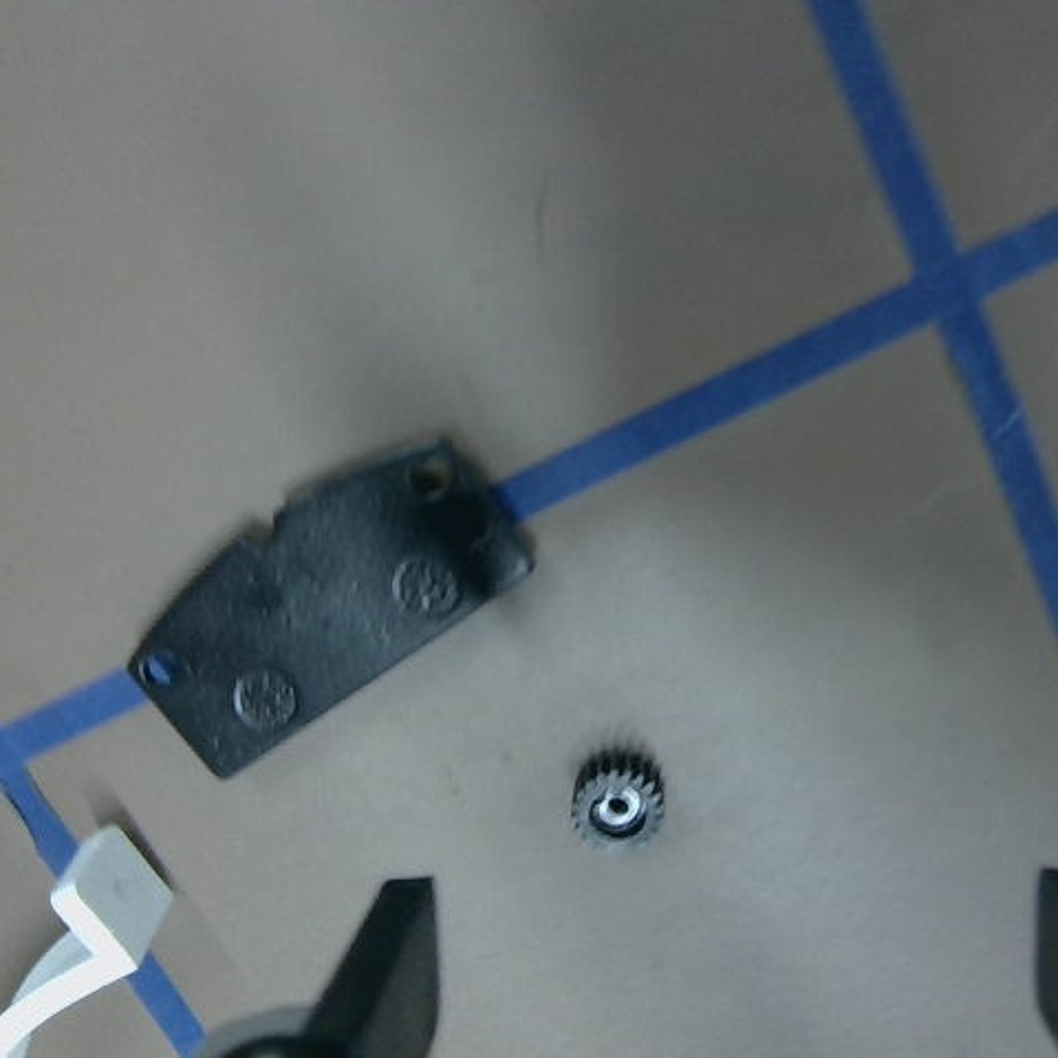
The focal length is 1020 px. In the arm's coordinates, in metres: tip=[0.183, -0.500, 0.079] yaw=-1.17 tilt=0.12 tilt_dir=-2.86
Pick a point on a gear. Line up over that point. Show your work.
Gear: pixel (618, 794)
Going straight down, the gripper lands at: (709, 692)
Offset right in the picture ≈ -0.023 m
Offset up in the picture ≈ -0.025 m
Picture right, in the arm's axes = (cos(yaw), sin(yaw)) = (cos(-1.17), sin(-1.17)) = (0.390, -0.921)
Picture up, in the arm's axes = (-sin(yaw), cos(yaw)) = (0.921, 0.390)
Move = offset right × picture right + offset up × picture up = -0.023 × (0.390, -0.921) + (-0.025) × (0.921, 0.390) = (-0.032, 0.011) m
Target = tip + move = (0.183, -0.500) + (-0.032, 0.011) = (0.151, -0.489) m
Distance to move = √((-0.032)² + 0.011²) = 0.034 m
Lined up before the move (within 0.02 m)? 0.034 ≥ 0.02, so no
